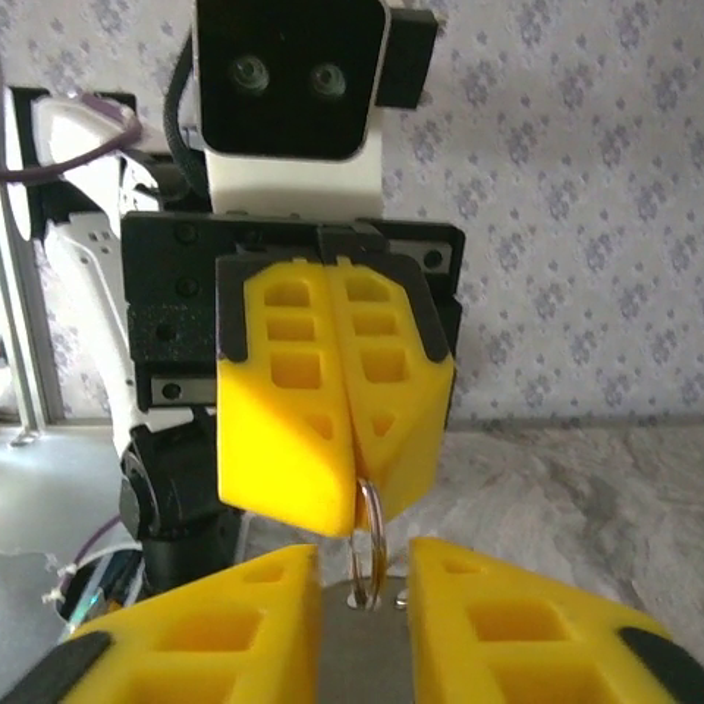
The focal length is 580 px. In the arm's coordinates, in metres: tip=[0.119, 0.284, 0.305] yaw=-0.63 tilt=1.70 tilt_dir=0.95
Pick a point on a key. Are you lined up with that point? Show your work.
Key: pixel (364, 653)
Where the gripper would land, going straight down: below the image
Offset right in the image ≈ 0.010 m
Offset up in the image ≈ 0.249 m
Image right, in the arm's axes = (cos(yaw), sin(yaw)) = (cos(-0.63), sin(-0.63)) = (0.808, -0.589)
Image up, in the arm's axes = (-sin(yaw), cos(yaw)) = (0.589, 0.808)
Move = offset right × image right + offset up × image up = 0.010 × (0.808, -0.589) + 0.249 × (0.589, 0.808) = (0.155, 0.195) m
Goal = tip + move = (0.119, 0.284) + (0.155, 0.195) = (0.274, 0.479) m
Distance to move = √(0.155² + 0.195²) = 0.249 m
Lined up (within 0.02 m)? 0.249 ≥ 0.02, so no
